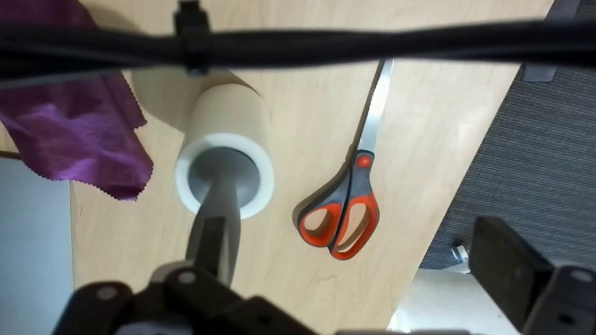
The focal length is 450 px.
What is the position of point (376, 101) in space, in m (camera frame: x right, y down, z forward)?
(0.064, -0.055, 0.386)

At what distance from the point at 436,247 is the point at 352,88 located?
3.835 ft

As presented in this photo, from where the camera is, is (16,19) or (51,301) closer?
(16,19)

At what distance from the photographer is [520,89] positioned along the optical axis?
48.35 inches

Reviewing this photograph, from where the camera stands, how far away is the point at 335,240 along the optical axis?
1.417ft

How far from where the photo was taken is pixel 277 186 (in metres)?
0.42

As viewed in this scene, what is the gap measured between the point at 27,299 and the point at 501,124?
46.97 inches

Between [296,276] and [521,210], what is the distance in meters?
1.15

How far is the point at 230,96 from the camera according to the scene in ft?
1.13

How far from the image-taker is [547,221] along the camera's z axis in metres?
1.43

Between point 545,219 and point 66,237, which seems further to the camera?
point 545,219

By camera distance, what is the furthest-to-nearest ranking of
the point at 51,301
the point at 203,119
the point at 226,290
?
the point at 51,301
the point at 203,119
the point at 226,290

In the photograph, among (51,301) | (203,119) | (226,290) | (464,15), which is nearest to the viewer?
(226,290)

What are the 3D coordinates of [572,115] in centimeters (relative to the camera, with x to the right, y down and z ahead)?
(73.1, -13.8, 127.4)

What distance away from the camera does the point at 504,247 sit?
14.4cm

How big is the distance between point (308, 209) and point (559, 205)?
1.26 meters

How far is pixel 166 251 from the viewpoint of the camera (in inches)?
17.38

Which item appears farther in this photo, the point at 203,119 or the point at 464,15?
the point at 464,15

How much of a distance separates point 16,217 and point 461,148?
1.344ft

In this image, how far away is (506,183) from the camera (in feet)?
4.46

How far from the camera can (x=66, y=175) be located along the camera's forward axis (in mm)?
382

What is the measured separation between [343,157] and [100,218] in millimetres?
235

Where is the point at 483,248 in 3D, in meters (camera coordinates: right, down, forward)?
(0.062, 0.028, 0.157)
